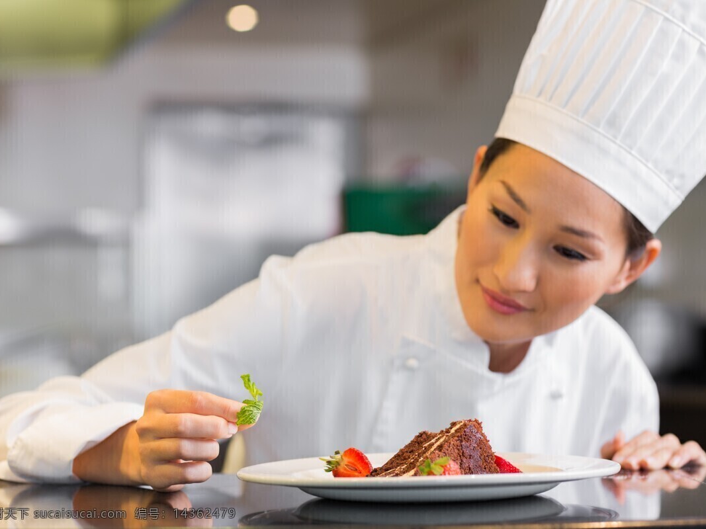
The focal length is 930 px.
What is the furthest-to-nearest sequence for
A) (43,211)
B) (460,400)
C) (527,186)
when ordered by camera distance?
(43,211)
(460,400)
(527,186)

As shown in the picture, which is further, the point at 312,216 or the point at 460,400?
the point at 312,216

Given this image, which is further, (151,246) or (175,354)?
(151,246)

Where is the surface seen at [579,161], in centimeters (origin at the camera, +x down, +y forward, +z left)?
(-12, 108, -26)

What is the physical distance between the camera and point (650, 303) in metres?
3.50

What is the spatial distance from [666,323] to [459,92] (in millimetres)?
1179

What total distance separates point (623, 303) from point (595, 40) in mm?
2504

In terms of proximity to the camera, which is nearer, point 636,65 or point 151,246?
point 636,65

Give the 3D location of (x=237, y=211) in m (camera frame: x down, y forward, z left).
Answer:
(-0.21, 3.69, 0.46)

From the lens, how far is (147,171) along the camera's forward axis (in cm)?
363

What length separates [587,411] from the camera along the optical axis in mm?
1426

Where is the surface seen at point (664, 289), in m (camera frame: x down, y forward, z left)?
(0.10, 3.57, -1.21)

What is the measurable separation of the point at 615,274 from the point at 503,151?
0.21 meters

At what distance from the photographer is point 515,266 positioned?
3.45ft

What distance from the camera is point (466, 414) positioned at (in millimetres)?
1293

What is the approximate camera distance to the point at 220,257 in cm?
370

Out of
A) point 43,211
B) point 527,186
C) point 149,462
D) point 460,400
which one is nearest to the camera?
point 149,462

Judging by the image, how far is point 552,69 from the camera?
3.74 feet

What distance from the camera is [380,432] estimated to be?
131 cm

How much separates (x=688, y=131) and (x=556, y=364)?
0.42m

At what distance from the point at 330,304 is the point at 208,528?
0.68m

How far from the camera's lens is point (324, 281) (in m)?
1.32

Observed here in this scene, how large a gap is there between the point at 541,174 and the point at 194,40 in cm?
286
